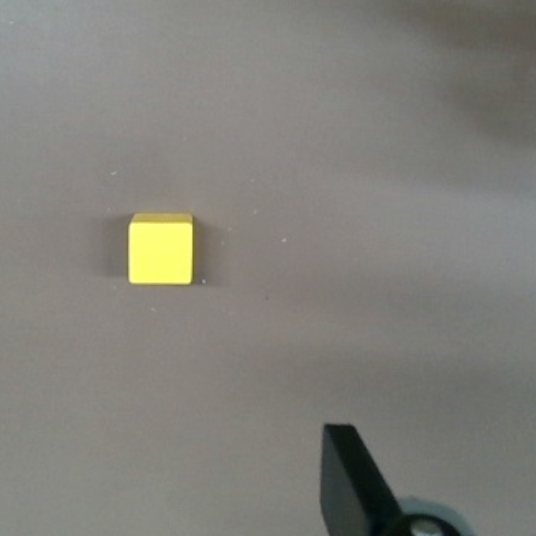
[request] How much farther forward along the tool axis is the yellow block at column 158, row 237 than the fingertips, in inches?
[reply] Still 13.4 in.
